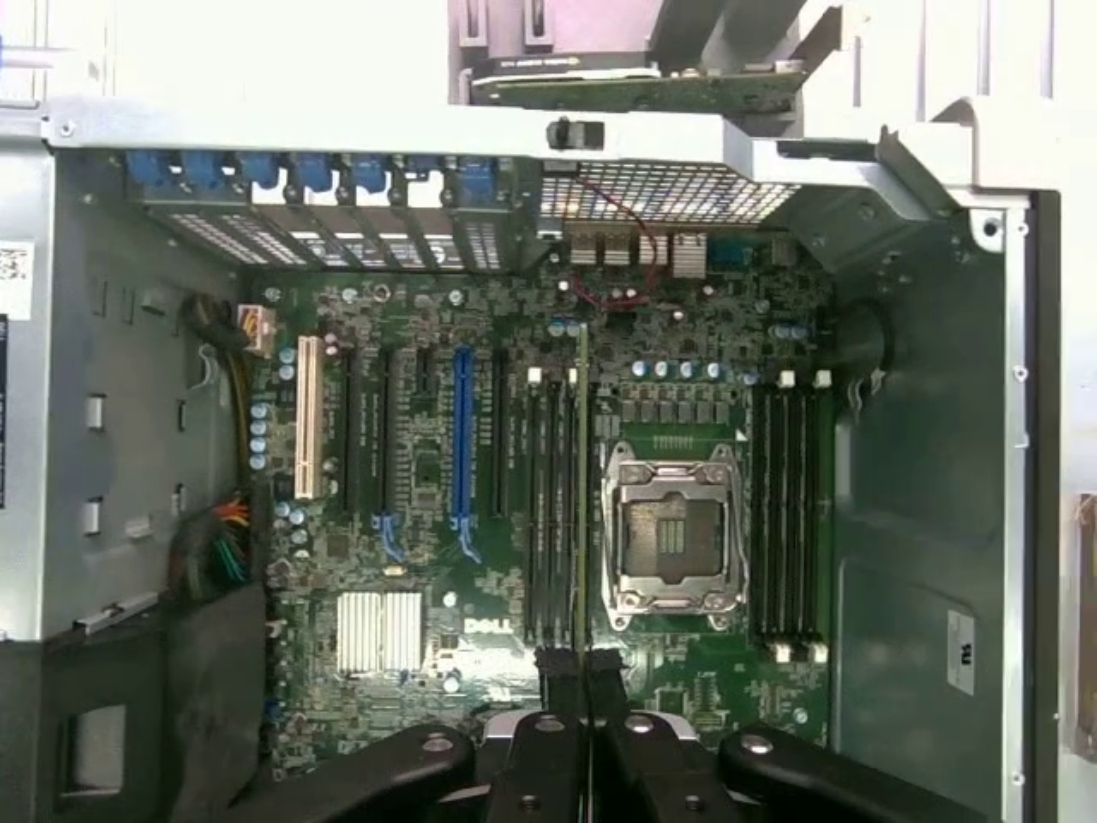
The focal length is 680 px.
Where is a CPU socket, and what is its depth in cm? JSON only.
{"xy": [672, 558], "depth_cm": 37.1}
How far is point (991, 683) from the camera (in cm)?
24.0
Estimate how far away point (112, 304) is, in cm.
25.5
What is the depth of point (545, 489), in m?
0.37
